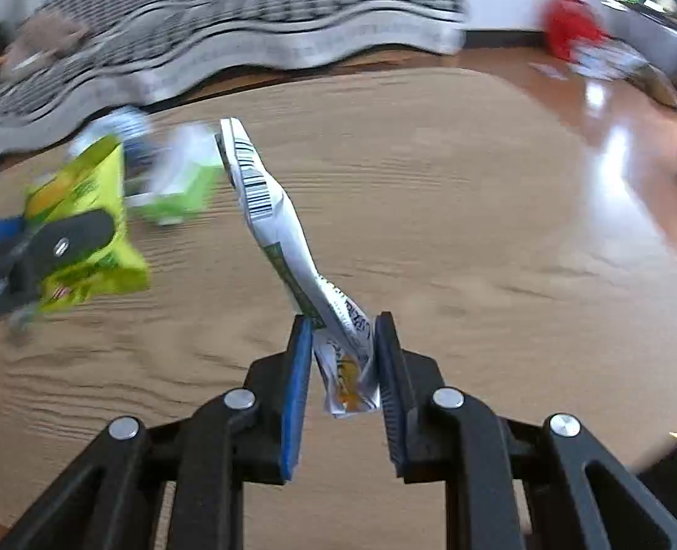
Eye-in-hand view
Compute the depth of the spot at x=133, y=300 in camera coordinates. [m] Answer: 0.262 meters
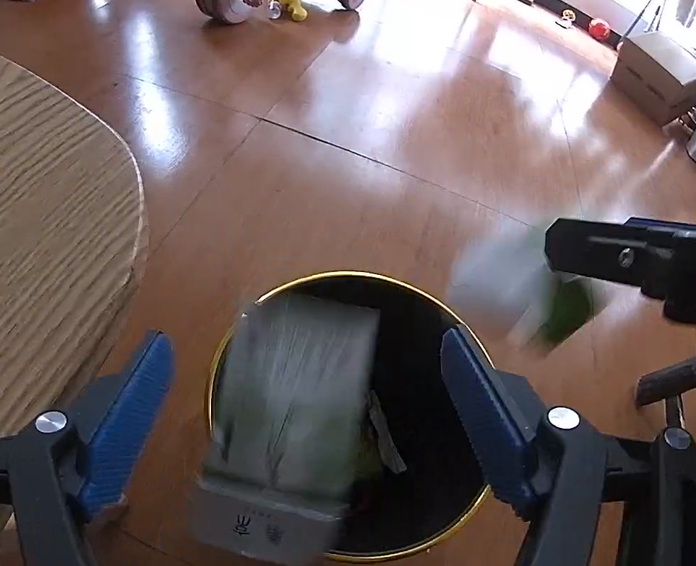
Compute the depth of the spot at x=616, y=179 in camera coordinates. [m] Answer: 1.145 meters
